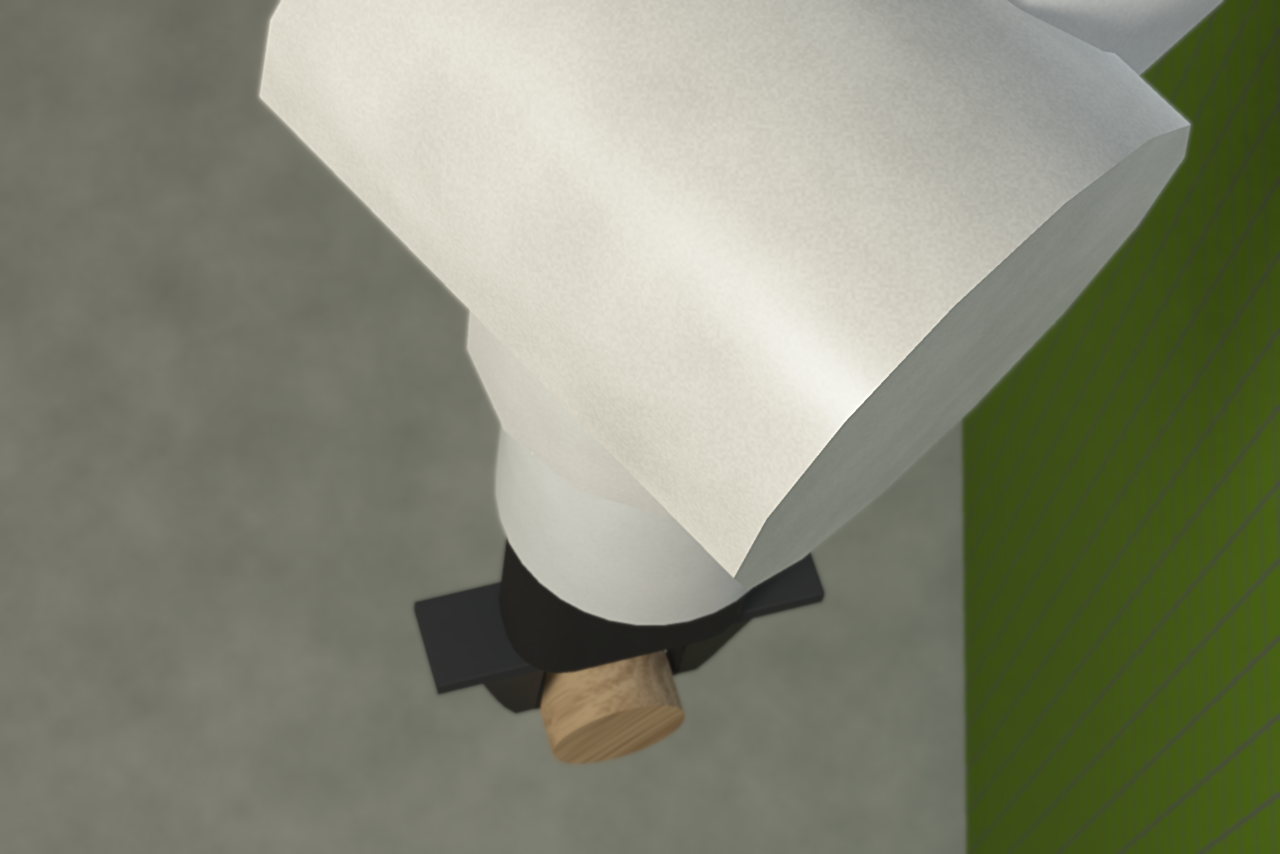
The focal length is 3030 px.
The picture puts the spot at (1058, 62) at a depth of 47.8 cm.
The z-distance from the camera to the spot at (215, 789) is 181.5 cm.
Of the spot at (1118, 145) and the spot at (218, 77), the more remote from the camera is the spot at (218, 77).
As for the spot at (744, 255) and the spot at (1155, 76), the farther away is the spot at (1155, 76).
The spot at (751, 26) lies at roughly 46.7 cm from the camera.
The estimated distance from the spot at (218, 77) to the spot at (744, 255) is 152.0 cm.
